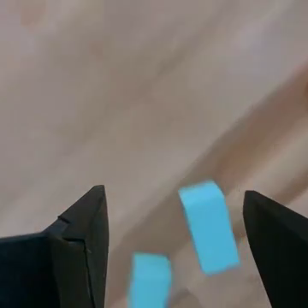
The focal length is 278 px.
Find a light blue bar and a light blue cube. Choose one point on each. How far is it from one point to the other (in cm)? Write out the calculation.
Light blue bar: at (209, 226), depth ~ 19.9 cm
Light blue cube: at (150, 280), depth ~ 21.3 cm
Offset in the image plane ~ 6.2 cm
Depth offset = 21.3 - 19.9 = 1.4 cm
Total distance = sqrt(offset in the image plane**2 + depth offset**2) = sqrt(6.2**2 + 1.4**2) = 6.4 cm
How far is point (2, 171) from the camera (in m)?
0.19
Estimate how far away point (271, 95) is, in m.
0.21
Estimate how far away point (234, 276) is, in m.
0.24
